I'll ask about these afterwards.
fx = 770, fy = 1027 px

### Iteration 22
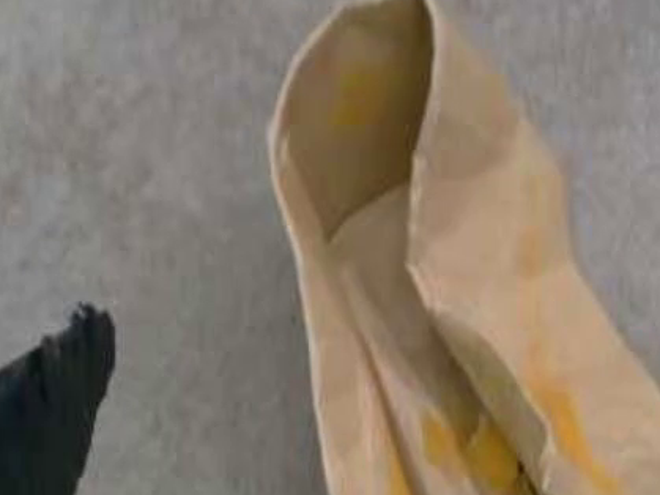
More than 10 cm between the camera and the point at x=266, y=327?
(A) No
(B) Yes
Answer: (B)
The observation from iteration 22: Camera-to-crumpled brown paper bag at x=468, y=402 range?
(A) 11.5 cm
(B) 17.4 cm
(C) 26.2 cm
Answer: (C)

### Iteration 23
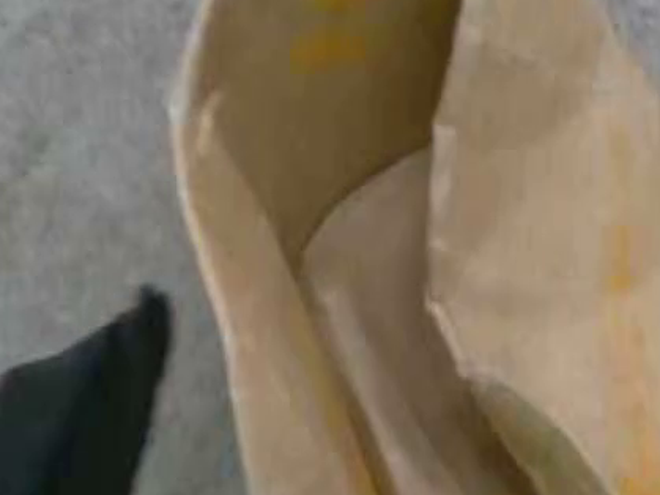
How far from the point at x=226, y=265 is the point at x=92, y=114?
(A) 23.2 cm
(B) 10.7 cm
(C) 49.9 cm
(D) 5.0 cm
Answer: (B)
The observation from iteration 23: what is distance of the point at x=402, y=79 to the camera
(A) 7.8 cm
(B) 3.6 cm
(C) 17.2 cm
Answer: (C)
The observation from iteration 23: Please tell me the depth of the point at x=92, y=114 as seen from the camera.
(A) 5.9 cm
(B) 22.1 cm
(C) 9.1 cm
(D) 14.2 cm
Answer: (B)
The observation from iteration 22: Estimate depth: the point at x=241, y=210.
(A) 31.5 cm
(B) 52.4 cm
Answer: (A)
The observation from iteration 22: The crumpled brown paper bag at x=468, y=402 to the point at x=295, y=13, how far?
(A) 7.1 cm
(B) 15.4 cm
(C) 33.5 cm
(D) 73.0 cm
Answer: (B)
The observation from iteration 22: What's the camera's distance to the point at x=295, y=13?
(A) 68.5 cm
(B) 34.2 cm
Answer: (B)
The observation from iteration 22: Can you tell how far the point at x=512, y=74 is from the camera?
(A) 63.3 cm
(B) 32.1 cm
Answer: (B)
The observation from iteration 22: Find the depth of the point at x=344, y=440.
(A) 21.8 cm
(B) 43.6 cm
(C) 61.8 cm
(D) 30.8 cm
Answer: (A)
